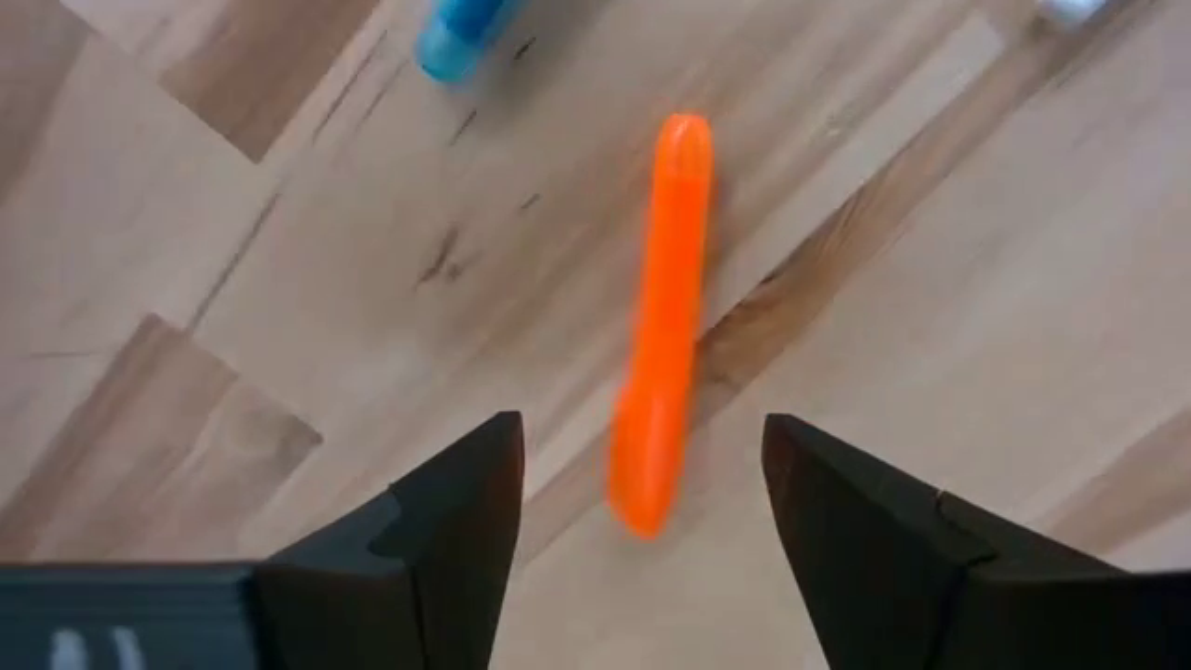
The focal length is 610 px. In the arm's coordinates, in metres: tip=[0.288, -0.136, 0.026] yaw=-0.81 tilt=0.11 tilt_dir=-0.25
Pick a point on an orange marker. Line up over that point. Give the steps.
Orange marker: at (663, 321)
Spot straight below the gripper: (641, 409)
Error right in the picture: about 0.004 m
Error up in the picture: about 0.018 m
Picture right, in the arm's axes = (cos(yaw), sin(yaw)) = (cos(-0.81), sin(-0.81)) = (0.689, -0.724)
Picture up, in the arm's axes = (-sin(yaw), cos(yaw)) = (0.724, 0.689)
Move = error right * picture right + error up * picture up = 0.004 * (0.689, -0.724) + 0.018 * (0.724, 0.689) = (0.016, 0.010) m
Target = tip + move = (0.288, -0.136) + (0.016, 0.010) = (0.304, -0.126) m
Distance to move = sqrt(0.016^2 + 0.010^2) = 0.019 m
Lined up to begin with (within 0.02 m)? 0.019 < 0.02, so yes
